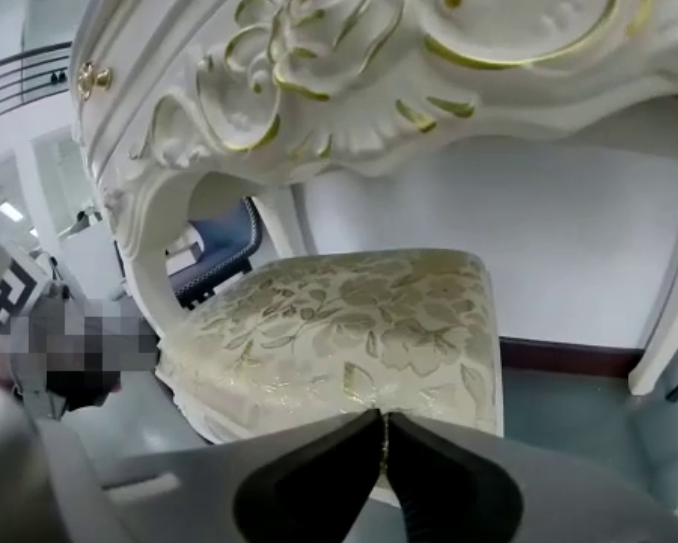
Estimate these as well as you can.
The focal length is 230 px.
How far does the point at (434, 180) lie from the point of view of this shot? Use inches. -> 16.3 in
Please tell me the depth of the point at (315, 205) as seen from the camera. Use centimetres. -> 60.3 cm
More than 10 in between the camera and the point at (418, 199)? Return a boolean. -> True
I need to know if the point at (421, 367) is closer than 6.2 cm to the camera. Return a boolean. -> False
